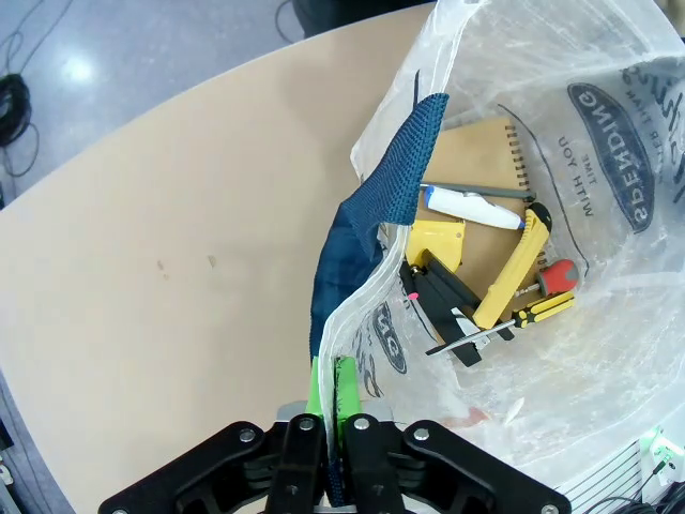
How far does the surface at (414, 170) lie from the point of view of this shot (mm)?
112 mm.
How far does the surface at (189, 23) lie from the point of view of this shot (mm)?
1122 mm.
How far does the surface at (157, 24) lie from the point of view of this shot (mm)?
1116 mm.
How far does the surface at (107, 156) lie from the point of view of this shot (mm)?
340 mm.
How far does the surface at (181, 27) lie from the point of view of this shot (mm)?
1122 mm.
